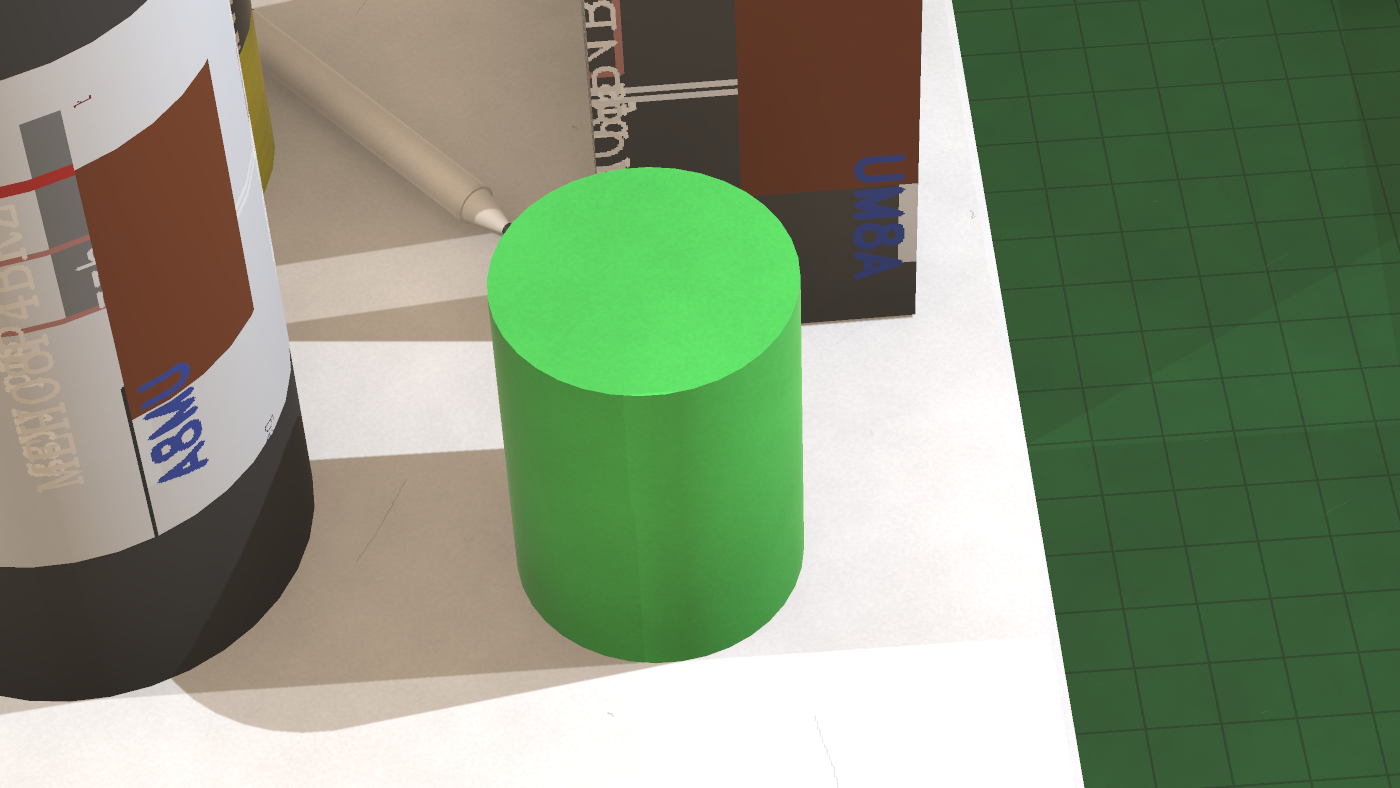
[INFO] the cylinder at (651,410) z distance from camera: 24 in
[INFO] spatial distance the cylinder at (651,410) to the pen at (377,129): 6 in
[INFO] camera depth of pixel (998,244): 70 in
